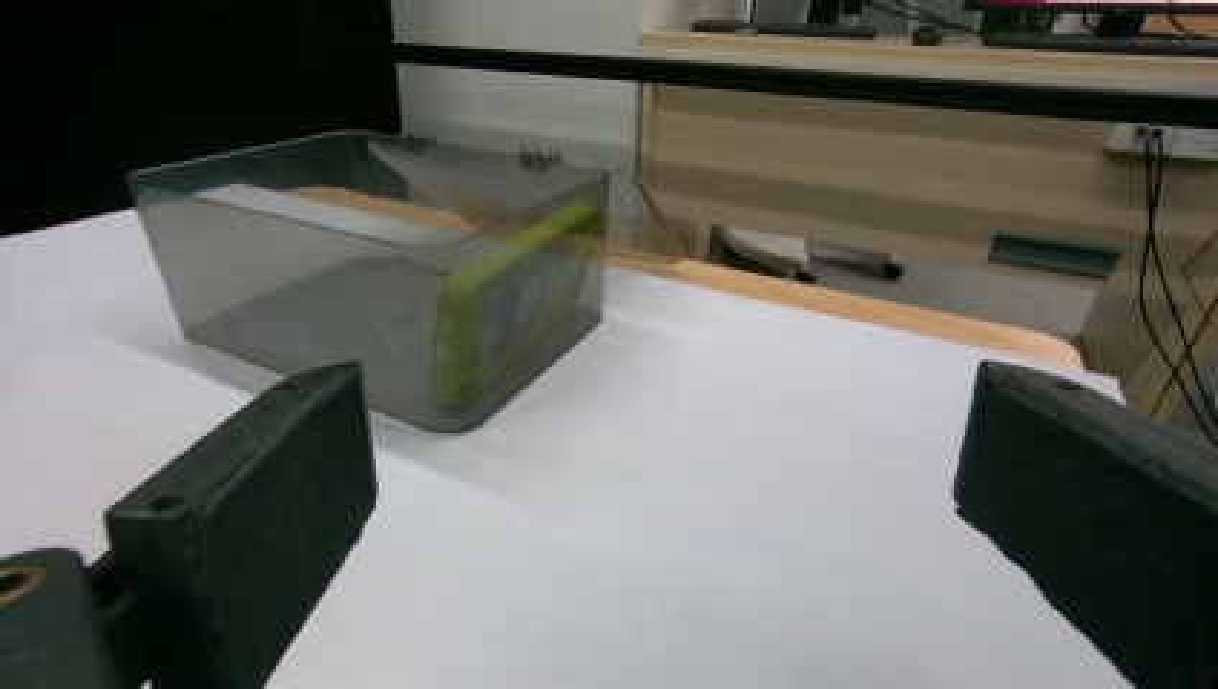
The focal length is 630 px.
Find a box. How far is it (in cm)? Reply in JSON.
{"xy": [394, 251], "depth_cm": 26.1}
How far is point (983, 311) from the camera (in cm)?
189.8
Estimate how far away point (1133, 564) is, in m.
0.07
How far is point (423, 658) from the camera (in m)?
0.20
